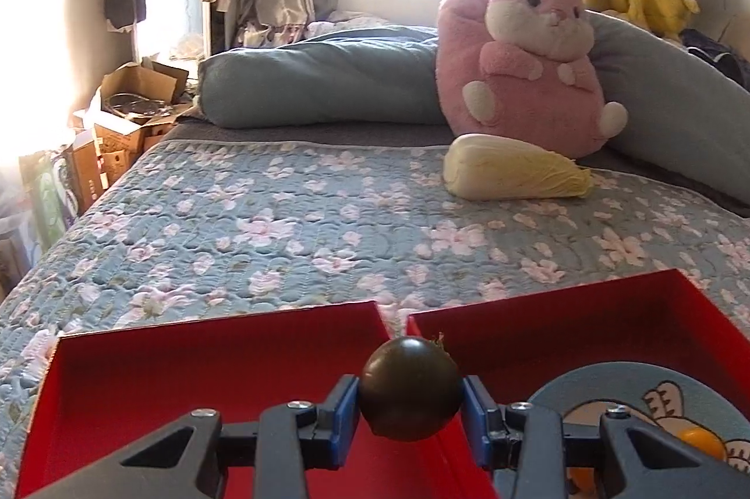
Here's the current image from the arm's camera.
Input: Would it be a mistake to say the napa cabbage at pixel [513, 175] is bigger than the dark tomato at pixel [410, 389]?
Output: No.
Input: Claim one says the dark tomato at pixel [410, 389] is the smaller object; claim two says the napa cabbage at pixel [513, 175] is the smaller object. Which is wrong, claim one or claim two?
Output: Claim two.
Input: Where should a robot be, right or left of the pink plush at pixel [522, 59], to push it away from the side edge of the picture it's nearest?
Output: Right.
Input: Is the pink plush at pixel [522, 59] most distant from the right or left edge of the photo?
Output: Left.
